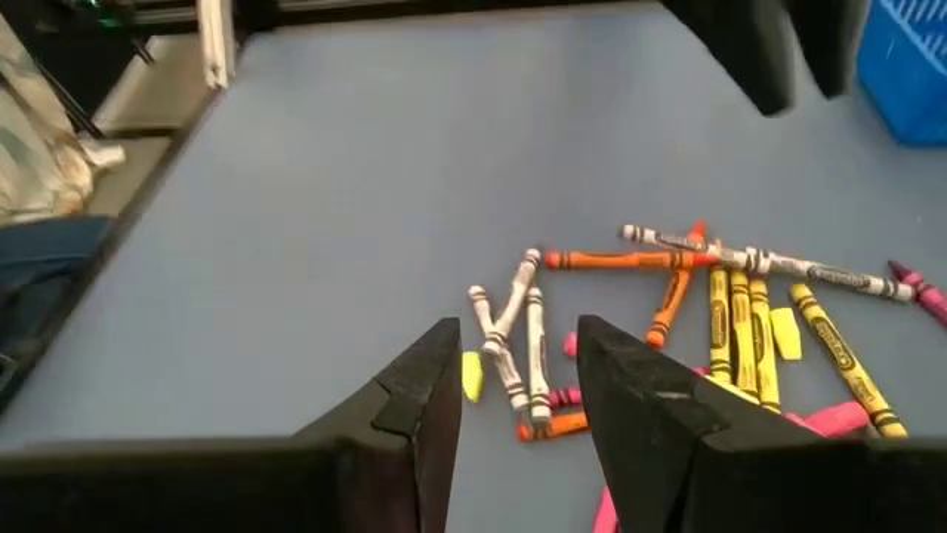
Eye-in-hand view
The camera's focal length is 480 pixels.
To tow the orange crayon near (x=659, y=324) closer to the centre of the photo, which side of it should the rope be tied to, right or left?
Left
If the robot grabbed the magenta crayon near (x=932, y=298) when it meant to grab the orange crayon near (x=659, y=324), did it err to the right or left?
Right
